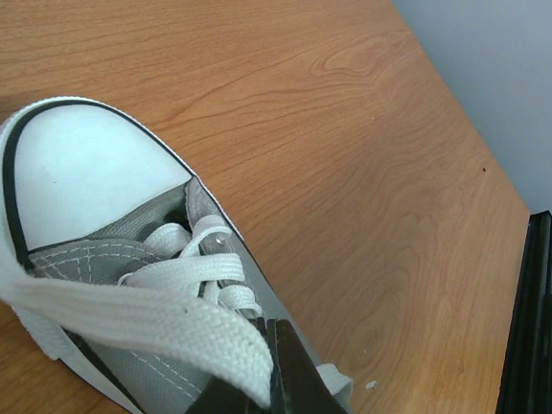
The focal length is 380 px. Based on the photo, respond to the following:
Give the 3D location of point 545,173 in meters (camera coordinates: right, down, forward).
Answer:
(0.431, -0.053, 0.608)

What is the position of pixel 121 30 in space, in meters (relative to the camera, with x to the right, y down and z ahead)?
(-0.091, -0.104, 0.217)

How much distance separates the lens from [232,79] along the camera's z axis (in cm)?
26.3

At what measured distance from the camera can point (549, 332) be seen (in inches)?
16.40

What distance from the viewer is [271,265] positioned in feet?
0.715

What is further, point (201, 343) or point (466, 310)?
point (466, 310)

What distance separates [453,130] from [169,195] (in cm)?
47.3

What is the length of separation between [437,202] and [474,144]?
0.694 feet

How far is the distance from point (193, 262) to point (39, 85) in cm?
12.3

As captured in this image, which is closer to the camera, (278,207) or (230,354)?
(230,354)

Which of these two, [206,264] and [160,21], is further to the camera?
[160,21]

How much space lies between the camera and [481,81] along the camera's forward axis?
1.980 feet

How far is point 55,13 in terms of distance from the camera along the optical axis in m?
0.193

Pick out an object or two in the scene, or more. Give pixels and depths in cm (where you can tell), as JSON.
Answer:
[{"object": "flat woven white lace", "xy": [133, 321]}, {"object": "wood-grain worktop", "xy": [344, 121], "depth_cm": 33.8}, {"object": "grey canvas sneaker", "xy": [86, 172], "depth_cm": 12.8}]

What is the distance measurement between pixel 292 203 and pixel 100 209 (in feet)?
0.472

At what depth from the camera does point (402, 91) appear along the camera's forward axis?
45.2 centimetres

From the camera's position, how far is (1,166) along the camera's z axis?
115 millimetres

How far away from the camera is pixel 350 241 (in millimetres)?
274
